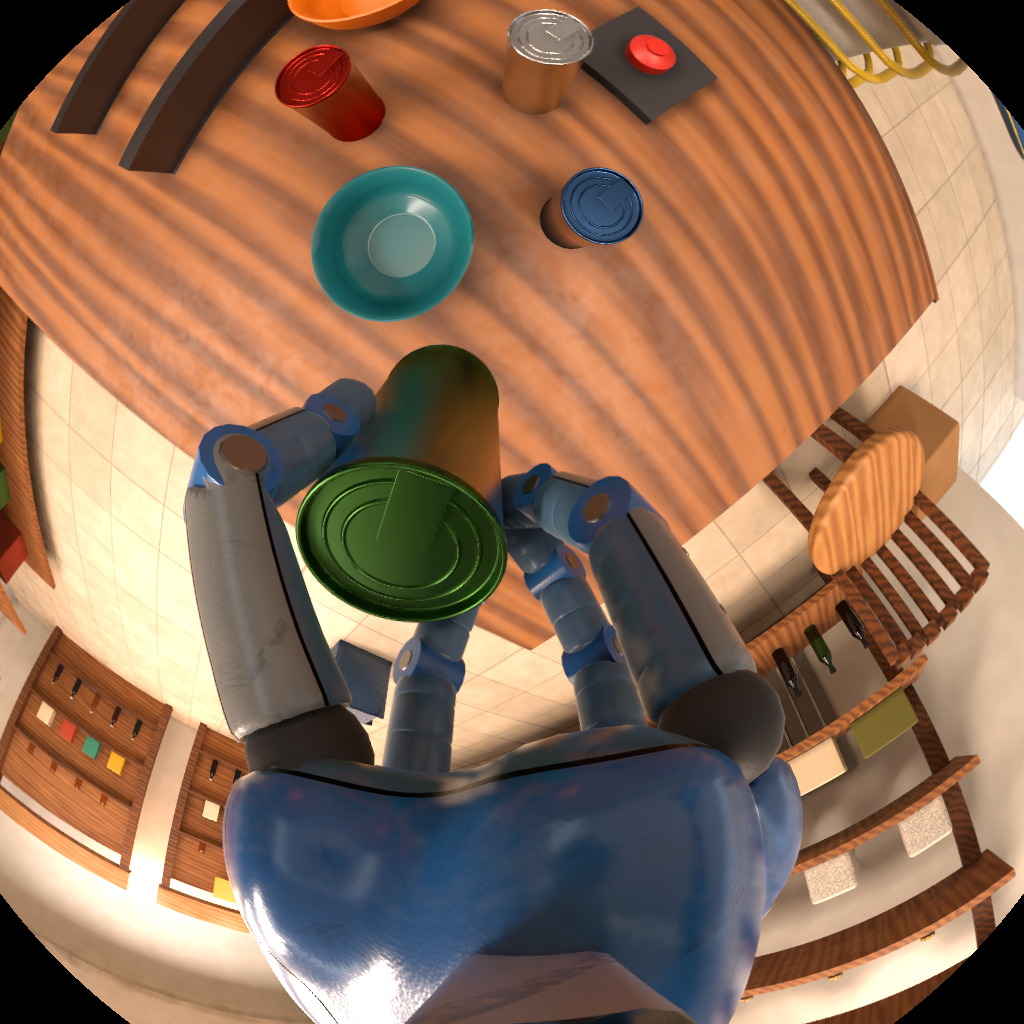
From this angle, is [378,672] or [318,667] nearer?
[318,667]

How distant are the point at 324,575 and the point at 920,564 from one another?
5.925 feet

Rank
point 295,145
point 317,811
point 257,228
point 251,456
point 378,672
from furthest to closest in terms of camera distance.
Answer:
point 378,672 > point 257,228 > point 295,145 > point 251,456 > point 317,811

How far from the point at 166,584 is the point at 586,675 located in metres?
2.648

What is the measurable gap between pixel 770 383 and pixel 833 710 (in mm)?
2393

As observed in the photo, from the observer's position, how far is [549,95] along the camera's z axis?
17.4 cm

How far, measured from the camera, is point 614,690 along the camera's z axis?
100 millimetres

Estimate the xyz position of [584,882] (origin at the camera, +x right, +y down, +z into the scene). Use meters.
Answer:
(0.005, 0.026, 0.018)

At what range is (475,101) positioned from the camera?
0.659ft

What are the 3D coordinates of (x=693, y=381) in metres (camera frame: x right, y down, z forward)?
(0.204, -0.146, 0.382)

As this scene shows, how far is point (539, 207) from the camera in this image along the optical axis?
272 mm

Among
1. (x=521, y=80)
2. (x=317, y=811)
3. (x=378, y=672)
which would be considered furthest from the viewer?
(x=378, y=672)

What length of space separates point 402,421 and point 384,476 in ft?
0.065

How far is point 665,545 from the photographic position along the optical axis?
6.4cm

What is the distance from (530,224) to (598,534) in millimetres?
337

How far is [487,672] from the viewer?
7.168ft

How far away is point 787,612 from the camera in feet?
7.028

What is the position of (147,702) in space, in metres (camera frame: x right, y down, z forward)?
(-4.385, 2.292, 2.718)

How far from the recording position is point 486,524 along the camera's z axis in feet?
0.315

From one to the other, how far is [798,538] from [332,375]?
223.4cm

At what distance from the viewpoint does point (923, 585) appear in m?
1.371

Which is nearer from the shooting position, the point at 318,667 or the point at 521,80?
the point at 318,667

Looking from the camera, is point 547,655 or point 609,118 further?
point 547,655
